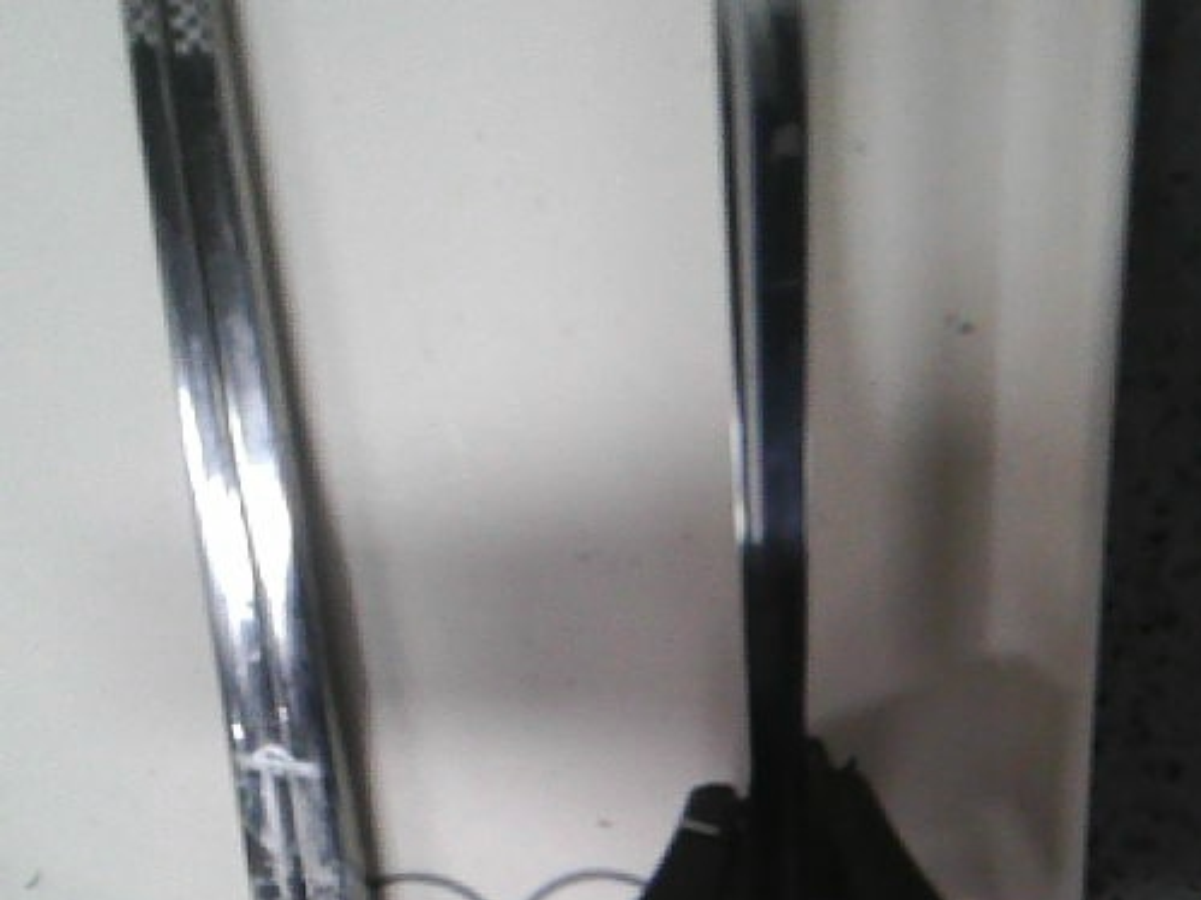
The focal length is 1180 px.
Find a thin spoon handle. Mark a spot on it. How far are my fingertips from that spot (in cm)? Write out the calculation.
Where the fingertips would meet: pixel (793, 874), depth ≈ 11.7 cm
Thin spoon handle: pixel (237, 439), depth ≈ 12.2 cm
Forward = object depth - fingertip depth = 12.2 - 11.7 = 0.5 cm
Right of the fingertips ≈ -5.7 cm
Down from the fingertips ≈ -4.3 cm
Total distance = sqrt(forward^2 + right^2 + down^2) = sqrt(0.5^2 + (-5.7)^2 + (-4.3)^2) = 7.2 cm
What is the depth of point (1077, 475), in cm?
11.9
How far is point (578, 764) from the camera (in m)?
0.13
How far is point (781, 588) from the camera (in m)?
0.12
